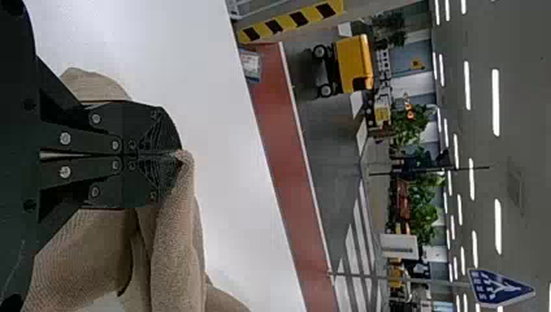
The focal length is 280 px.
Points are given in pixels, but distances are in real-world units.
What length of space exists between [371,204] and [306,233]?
14.876 feet

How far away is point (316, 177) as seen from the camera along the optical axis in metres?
3.545

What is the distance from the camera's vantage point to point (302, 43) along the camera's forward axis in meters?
3.638

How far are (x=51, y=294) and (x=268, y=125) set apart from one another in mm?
2262

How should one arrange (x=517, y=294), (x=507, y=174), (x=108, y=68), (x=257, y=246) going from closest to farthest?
(x=108, y=68), (x=257, y=246), (x=517, y=294), (x=507, y=174)

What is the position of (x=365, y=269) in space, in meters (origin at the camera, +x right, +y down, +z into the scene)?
(1.808, 2.305, 5.616)

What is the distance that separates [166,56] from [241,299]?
1.299 feet

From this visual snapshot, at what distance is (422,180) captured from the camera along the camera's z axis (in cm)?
1072.2

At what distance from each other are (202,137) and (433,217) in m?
11.561

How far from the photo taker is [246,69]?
2.019m

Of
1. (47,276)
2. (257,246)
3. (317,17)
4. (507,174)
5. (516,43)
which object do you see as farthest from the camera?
(507,174)

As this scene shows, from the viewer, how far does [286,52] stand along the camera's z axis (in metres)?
3.100

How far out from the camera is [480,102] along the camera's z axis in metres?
6.320

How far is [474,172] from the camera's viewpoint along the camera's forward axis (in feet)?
23.420

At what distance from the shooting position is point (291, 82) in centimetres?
313.2

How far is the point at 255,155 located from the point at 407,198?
11.456 meters

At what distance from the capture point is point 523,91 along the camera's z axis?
4122mm

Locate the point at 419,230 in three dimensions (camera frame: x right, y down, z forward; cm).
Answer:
(501.8, 265.6, 978.4)

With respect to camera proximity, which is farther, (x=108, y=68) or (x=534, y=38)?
(x=534, y=38)

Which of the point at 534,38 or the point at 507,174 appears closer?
the point at 534,38

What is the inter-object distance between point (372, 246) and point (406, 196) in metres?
5.025

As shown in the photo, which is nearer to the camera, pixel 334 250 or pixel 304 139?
pixel 304 139

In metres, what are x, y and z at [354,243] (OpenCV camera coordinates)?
(1.386, 1.570, 4.956)
